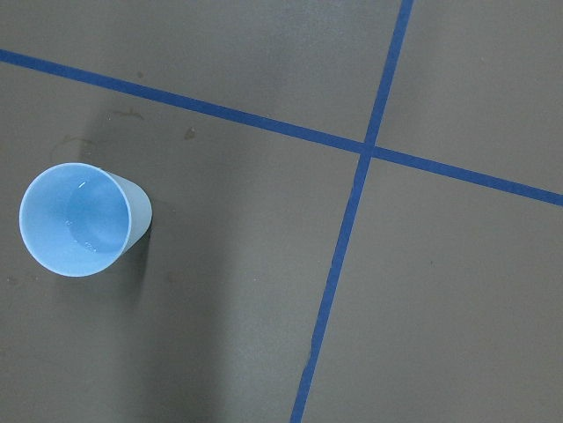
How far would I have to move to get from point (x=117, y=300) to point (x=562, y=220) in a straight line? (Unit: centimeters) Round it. Approximately 41cm.
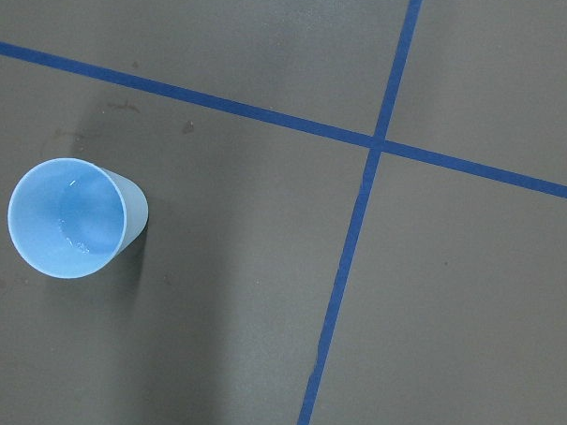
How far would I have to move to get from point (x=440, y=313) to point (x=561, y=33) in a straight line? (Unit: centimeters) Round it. Approximately 25cm.
